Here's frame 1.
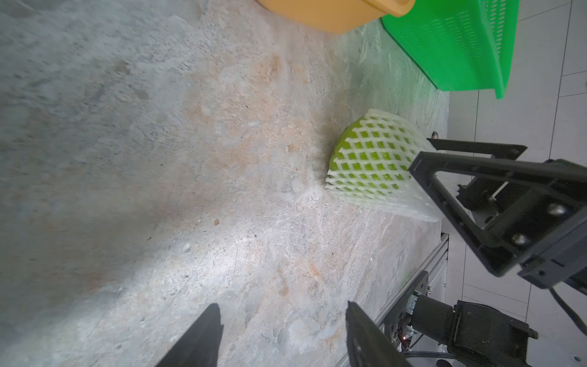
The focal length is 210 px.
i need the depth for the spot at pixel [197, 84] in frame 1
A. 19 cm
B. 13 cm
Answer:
B. 13 cm
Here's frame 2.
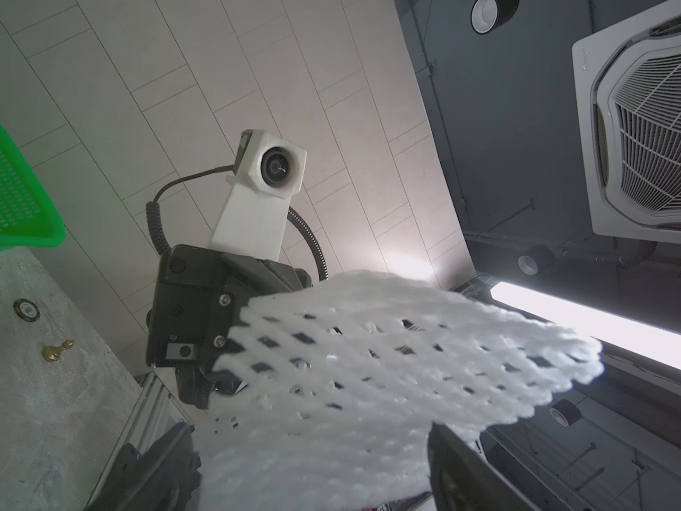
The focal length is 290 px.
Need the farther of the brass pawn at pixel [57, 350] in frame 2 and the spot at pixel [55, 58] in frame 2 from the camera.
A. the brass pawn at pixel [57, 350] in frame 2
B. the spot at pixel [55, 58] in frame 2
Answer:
B. the spot at pixel [55, 58] in frame 2
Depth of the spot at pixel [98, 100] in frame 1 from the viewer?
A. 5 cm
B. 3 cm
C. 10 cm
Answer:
C. 10 cm
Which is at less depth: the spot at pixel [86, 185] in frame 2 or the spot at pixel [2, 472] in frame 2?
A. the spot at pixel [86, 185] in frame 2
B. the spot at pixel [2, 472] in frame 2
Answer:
B. the spot at pixel [2, 472] in frame 2
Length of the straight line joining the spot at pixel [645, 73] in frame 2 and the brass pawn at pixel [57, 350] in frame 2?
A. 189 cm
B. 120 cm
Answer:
A. 189 cm
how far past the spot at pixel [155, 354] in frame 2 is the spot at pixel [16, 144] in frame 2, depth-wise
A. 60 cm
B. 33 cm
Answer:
B. 33 cm
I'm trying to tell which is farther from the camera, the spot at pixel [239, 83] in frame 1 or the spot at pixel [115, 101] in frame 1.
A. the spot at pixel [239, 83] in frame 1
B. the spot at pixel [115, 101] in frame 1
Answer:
A. the spot at pixel [239, 83] in frame 1
